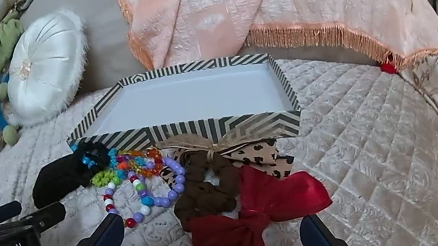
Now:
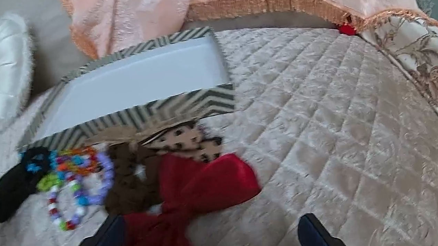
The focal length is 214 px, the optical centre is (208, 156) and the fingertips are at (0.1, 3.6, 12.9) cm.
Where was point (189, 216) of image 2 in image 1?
[266, 223]
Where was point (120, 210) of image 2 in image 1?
[194, 213]
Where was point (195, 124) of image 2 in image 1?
[274, 142]
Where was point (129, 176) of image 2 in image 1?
[203, 183]
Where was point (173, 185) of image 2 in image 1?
[252, 194]
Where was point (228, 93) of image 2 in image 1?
[295, 119]
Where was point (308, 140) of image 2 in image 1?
[360, 168]
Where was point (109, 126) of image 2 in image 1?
[180, 133]
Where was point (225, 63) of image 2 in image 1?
[290, 91]
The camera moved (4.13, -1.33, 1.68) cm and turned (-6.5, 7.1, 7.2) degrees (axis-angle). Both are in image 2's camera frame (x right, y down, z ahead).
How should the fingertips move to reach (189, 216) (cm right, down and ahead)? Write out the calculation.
Same point in image 1: (266, 223)
Lens distortion: too large to triangulate
Estimated depth ≈ 13.7 cm
Right of the camera ≈ -1.3 cm
Down from the camera ≈ 4.0 cm
From the fingertips = (right, down, depth) - fingertips = (-1.3, 4.0, 13.7) - (0.1, 3.6, 12.9) = (-1.4, 0.4, 0.8) cm
Would the fingertips close on that exact spot? maybe
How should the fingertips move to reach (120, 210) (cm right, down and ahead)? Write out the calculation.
Same point in image 1: (194, 213)
Lens distortion: too large to triangulate
Estimated depth ≈ 14.8 cm
Right of the camera ≈ -6.6 cm
Down from the camera ≈ 4.1 cm
From the fingertips = (right, down, depth) - fingertips = (-6.6, 4.1, 14.8) - (0.1, 3.6, 12.9) = (-6.7, 0.5, 1.9) cm
Would the fingertips close on that exact spot? no
